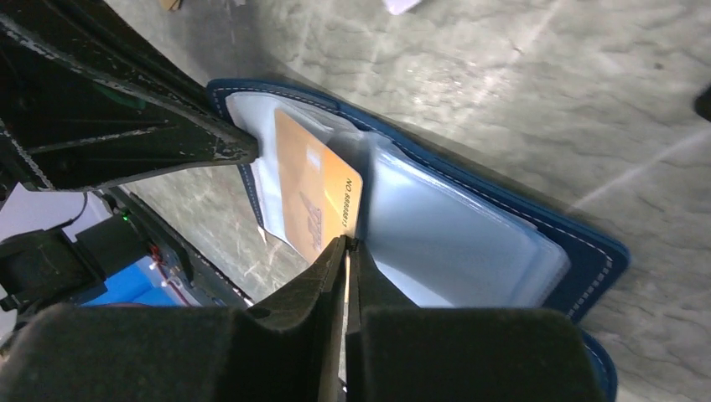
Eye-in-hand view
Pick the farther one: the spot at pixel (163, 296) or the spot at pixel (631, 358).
The spot at pixel (163, 296)
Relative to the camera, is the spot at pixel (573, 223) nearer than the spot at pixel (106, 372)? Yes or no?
No
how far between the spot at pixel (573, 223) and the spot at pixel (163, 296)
Roughly 26.3 in
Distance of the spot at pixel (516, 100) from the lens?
Roughly 3.7 in
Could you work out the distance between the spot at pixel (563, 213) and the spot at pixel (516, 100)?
Roughly 1.4 in
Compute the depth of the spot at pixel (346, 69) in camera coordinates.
Roughly 5.0 in
